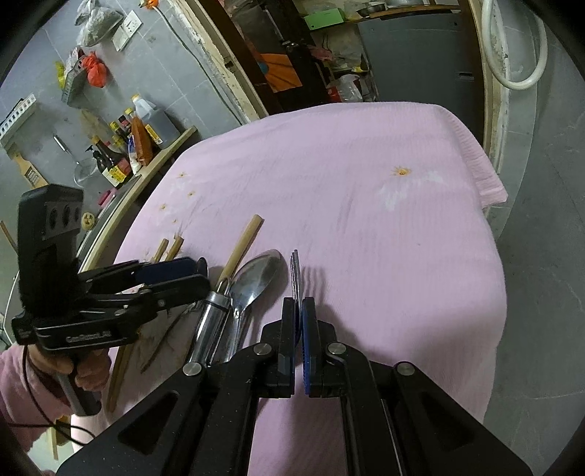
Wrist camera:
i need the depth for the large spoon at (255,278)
approximately 14.6 cm
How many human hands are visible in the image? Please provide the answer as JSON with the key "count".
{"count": 1}
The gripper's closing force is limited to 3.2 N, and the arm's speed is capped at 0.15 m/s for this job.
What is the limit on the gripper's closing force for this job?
The gripper's closing force is limited to 3.2 N.
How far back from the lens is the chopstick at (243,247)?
approximately 18.1 cm
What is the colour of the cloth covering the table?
Light pink
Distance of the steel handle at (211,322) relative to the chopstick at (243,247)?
approximately 6.9 cm
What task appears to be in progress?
Handling utensils on a table
